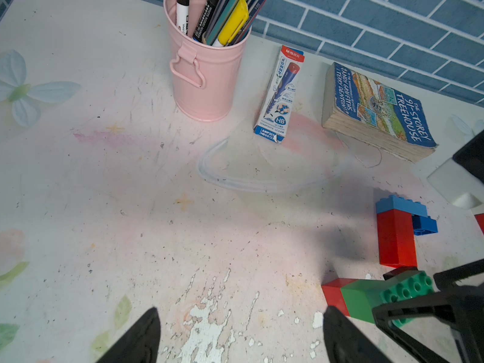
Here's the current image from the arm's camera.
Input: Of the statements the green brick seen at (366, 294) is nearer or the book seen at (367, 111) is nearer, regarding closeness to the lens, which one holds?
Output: the green brick is nearer
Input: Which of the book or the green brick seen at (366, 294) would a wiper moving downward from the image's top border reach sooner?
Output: the book
